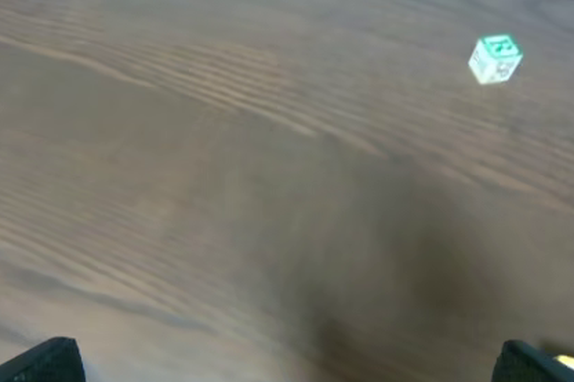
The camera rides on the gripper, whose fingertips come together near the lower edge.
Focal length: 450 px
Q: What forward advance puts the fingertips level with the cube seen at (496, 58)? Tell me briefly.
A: Roughly 34.2cm ahead of the tips.
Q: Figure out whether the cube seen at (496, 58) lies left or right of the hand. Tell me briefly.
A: Right.
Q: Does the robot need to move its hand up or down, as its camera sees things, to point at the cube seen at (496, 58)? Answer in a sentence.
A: Go up to aim at the cube seen at (496, 58).
